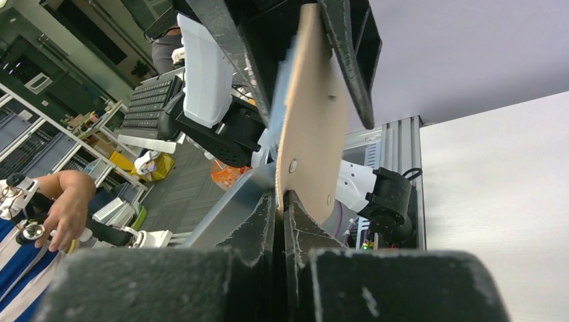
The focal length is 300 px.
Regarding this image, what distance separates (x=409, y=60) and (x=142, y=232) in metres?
0.900

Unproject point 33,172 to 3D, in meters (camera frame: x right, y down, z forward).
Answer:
(-2.417, 0.109, 2.807)

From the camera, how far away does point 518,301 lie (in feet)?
1.287

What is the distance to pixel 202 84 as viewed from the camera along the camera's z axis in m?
0.372

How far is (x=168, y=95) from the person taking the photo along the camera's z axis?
62.3 cm

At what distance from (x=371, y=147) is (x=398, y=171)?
0.376ft

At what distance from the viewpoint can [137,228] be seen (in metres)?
2.946

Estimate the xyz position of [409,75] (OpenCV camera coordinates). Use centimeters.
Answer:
(27.4, -18.8, 64.7)

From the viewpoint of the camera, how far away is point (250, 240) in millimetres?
83

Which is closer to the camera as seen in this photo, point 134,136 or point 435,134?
point 435,134

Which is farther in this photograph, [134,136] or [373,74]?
[134,136]

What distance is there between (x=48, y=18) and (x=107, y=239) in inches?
185.91

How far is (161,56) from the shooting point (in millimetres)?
1215

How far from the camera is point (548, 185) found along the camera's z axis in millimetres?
462

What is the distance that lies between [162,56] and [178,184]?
2105mm

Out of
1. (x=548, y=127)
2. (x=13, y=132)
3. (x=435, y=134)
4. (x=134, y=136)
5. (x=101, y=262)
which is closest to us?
(x=101, y=262)

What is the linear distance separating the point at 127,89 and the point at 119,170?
6.260 feet

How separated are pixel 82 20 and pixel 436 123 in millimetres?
5224

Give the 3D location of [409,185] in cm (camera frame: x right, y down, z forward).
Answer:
(20.4, 4.1, 48.3)

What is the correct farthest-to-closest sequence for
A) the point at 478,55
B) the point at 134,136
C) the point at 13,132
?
the point at 13,132
the point at 134,136
the point at 478,55

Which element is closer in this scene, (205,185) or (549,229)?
(549,229)

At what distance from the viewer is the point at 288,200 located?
123mm

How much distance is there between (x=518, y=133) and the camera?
1.786 feet
